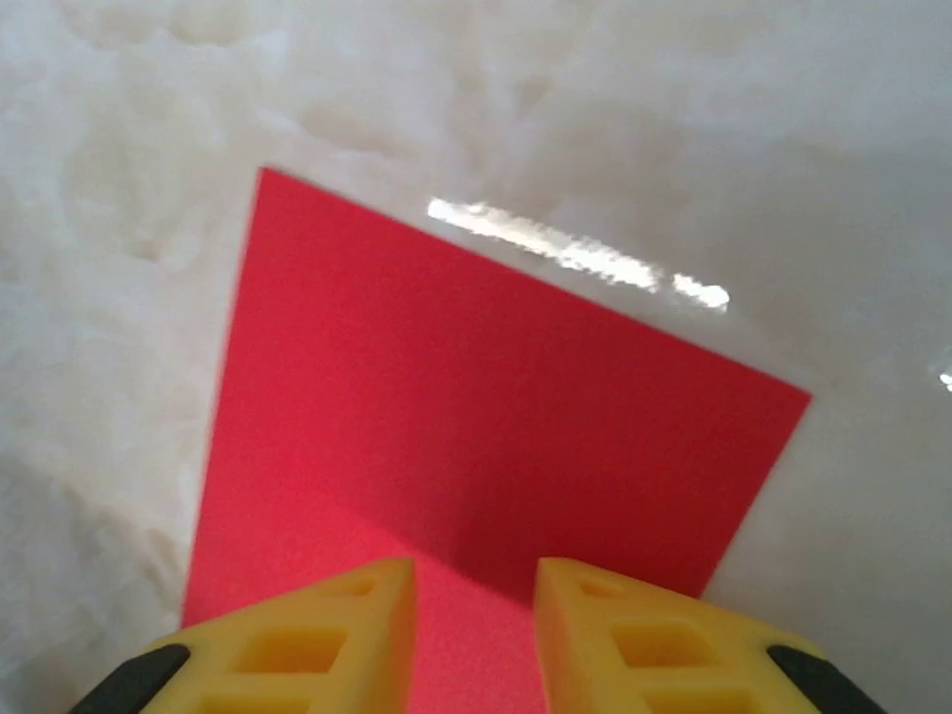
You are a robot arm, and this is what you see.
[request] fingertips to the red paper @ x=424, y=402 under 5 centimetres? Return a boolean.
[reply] true
